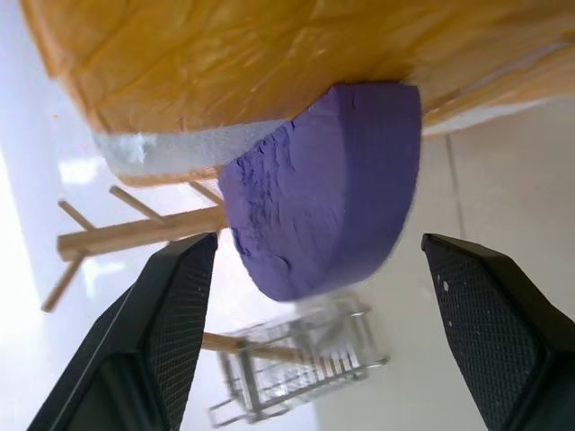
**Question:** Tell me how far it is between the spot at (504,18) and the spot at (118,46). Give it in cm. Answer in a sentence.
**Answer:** That's roughly 8 centimeters.

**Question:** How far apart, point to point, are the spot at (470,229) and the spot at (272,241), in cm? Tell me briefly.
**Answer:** Straight line: 19 centimeters.

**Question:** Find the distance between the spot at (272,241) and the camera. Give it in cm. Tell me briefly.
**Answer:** Estimated at 11 centimeters.

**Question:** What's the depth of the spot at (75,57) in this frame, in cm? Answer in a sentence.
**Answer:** It's 6 centimeters away.

